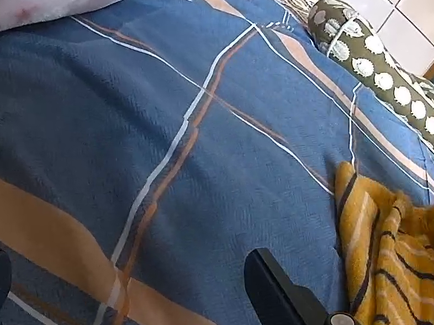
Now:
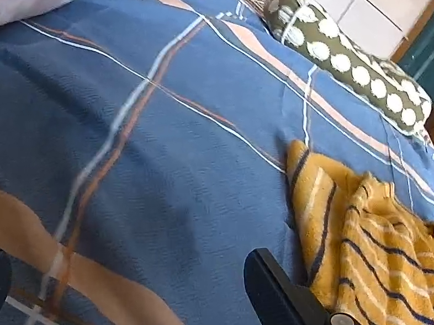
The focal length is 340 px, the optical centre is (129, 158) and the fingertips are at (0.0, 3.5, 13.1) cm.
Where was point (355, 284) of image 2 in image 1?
[390, 319]
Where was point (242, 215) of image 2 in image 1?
[293, 239]
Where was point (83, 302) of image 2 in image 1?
out of view
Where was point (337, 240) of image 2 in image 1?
[375, 271]
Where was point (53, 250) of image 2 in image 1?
[111, 276]
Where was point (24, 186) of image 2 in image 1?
[78, 202]
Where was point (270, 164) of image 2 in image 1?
[320, 185]
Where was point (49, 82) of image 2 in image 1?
[104, 86]
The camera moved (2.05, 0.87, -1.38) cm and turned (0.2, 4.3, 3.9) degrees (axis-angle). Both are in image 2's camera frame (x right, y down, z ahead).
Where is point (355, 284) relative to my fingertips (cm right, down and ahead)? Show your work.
Match in image 1: (390, 319)
Lens distortion: too large to triangulate
Depth ≈ 18.9 cm
Right of the camera ≈ 16.0 cm
Down from the camera ≈ 8.9 cm
Offset = (right, down, depth) - fingertips = (16.0, 8.9, 18.9) - (0.0, 3.5, 13.1) = (16.0, 5.4, 5.8) cm
Between the fingers? no
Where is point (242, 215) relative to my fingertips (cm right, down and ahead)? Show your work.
Match in image 1: (293, 239)
Lens distortion: too large to triangulate
Depth ≈ 22.1 cm
Right of the camera ≈ 7.7 cm
Down from the camera ≈ 3.9 cm
Offset = (right, down, depth) - fingertips = (7.7, 3.9, 22.1) - (0.0, 3.5, 13.1) = (7.7, 0.4, 9.0) cm
Between the fingers? no
